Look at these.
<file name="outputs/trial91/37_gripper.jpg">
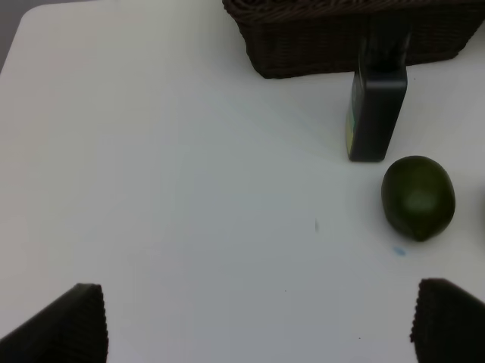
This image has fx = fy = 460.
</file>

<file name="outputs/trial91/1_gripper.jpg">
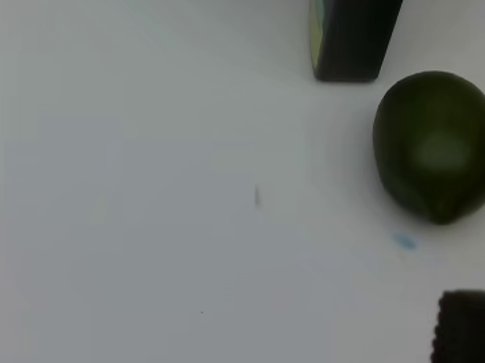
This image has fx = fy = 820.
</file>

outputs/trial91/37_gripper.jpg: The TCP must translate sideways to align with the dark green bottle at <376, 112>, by 11 cm to the right.
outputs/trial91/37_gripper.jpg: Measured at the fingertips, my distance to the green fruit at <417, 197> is 28 cm.
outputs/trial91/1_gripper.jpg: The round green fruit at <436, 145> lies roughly 28 cm from the fingertips.
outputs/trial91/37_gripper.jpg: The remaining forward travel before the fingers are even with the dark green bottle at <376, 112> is 28 cm.
